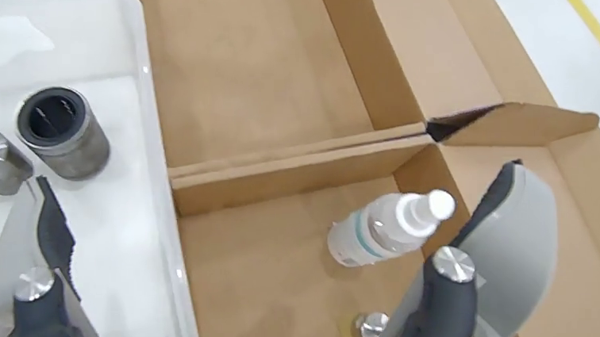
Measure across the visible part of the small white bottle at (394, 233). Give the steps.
Physical span: about 4.0 cm
Opposite edges: (380, 196), (402, 255)
Span in pixels = sqrt((402 - 380)^2 + (255 - 196)^2) = 63 px
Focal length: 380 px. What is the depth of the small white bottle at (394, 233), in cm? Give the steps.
Depth = focal length * physical span / span in pixels = 380 * 4.0 / 63 = 24.1 cm
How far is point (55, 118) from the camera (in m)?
0.296
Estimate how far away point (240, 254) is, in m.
0.318
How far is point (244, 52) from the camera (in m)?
0.395
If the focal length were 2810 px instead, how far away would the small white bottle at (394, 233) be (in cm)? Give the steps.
Depth = focal length * physical span / span in pixels = 2810 * 4.0 / 63 = 178.4 cm
